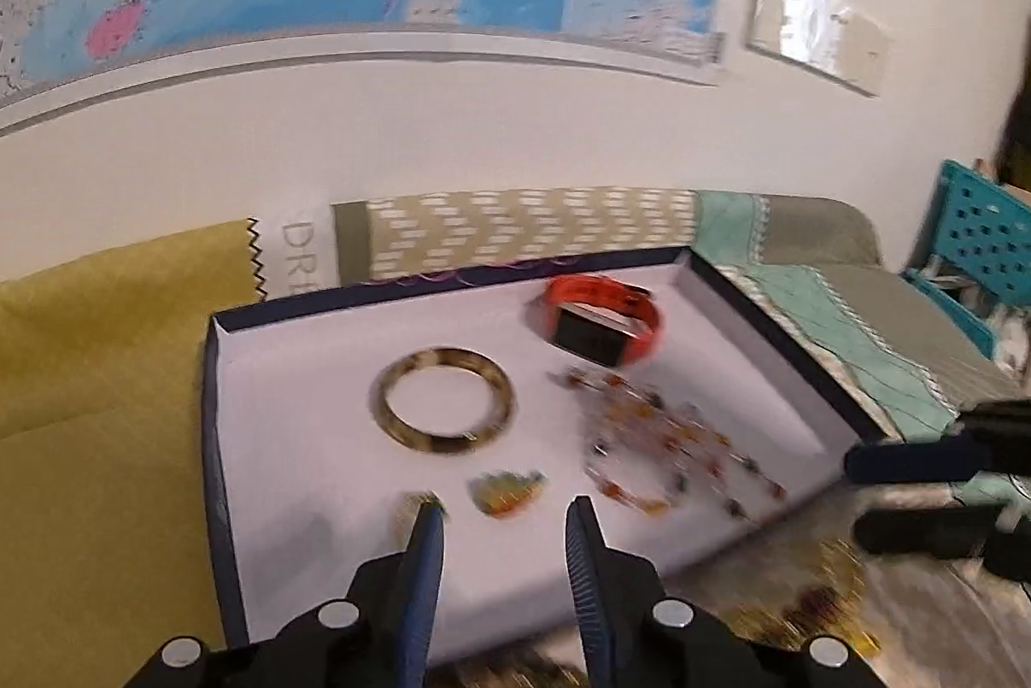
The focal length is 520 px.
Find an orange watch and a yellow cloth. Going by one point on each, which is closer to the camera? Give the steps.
Orange watch: pixel (601, 319), depth ≈ 26.4 cm
Yellow cloth: pixel (70, 485), depth ≈ 17.9 cm
Compare the depths: 17.9 < 26.4
Closer to the camera: yellow cloth
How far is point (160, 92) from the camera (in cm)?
21.5
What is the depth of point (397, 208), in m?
0.31
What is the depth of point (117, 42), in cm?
18.1
